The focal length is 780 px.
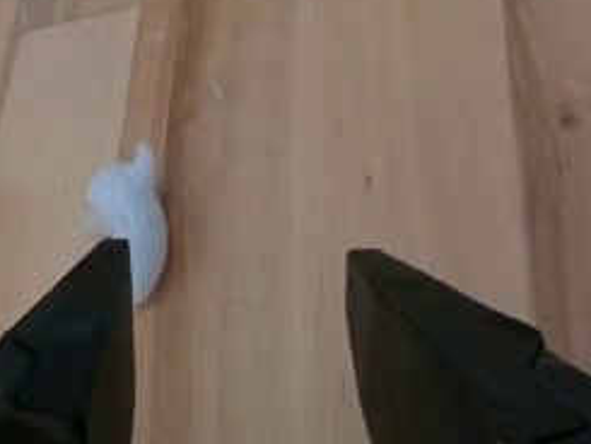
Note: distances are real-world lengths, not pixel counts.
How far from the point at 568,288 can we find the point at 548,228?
0.011 m

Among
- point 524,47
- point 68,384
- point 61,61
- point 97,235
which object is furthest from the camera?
point 61,61

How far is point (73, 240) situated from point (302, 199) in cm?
5.8

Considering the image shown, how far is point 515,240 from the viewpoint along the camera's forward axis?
5.82 inches

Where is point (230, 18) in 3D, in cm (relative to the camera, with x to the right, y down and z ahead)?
(-1.6, -5.1, 19.1)

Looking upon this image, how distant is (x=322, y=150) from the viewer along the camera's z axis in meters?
0.169

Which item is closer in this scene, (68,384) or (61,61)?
(68,384)

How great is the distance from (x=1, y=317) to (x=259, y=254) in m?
0.068

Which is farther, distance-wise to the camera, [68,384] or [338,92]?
[338,92]

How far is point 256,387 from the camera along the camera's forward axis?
6.13 inches

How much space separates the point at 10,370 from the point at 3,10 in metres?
0.188

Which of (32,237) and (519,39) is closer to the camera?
(519,39)

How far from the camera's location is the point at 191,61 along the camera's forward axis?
0.191m

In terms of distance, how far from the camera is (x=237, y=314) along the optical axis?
162mm

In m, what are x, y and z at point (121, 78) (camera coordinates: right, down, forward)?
(-0.045, -0.037, 0.198)

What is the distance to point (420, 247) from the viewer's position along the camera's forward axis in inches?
6.05

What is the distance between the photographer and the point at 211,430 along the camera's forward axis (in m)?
0.156

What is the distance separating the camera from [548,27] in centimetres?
16.0

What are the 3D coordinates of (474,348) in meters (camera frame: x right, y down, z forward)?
(0.017, 0.012, 0.081)

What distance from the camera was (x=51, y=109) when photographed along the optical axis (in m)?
0.203

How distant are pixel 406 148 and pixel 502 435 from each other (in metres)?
0.096

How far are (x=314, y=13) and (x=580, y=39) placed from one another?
0.192ft

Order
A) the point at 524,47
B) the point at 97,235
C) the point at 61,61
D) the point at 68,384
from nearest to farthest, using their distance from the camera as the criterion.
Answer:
the point at 68,384, the point at 524,47, the point at 97,235, the point at 61,61
